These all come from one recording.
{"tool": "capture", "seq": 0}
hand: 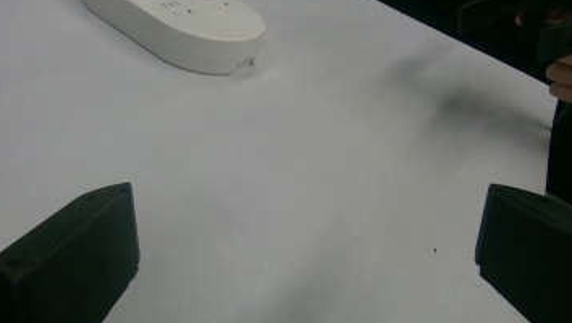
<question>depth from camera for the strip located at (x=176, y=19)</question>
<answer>26.2 centimetres</answer>
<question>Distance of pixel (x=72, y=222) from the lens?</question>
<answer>6.6 centimetres</answer>
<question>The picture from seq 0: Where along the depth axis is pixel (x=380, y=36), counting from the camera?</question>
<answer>45.6 centimetres</answer>
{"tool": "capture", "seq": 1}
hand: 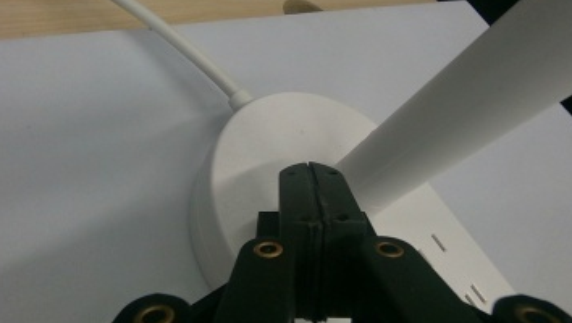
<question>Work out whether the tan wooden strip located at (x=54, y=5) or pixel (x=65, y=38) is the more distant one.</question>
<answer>the tan wooden strip located at (x=54, y=5)</answer>
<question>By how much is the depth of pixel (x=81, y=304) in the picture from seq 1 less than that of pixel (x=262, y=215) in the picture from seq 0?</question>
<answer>9.4 centimetres</answer>
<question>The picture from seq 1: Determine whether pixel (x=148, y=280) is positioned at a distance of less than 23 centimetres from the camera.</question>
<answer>yes</answer>
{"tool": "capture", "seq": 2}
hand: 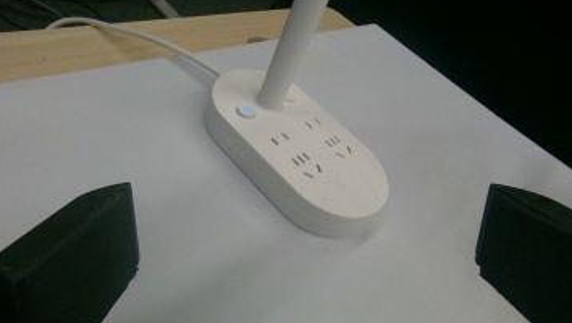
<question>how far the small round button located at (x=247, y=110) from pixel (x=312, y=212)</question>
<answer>10.0 centimetres</answer>
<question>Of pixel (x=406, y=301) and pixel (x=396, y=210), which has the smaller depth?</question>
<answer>pixel (x=406, y=301)</answer>
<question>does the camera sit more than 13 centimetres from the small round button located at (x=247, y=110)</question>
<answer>yes</answer>
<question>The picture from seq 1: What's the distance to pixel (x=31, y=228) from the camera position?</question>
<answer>10.7 centimetres</answer>
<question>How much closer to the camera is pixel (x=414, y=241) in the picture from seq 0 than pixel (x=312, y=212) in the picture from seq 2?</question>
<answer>3.7 centimetres</answer>
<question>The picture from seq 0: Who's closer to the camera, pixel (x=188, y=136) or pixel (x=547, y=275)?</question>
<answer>pixel (x=547, y=275)</answer>
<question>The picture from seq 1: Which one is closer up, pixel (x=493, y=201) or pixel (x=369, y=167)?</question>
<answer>pixel (x=369, y=167)</answer>
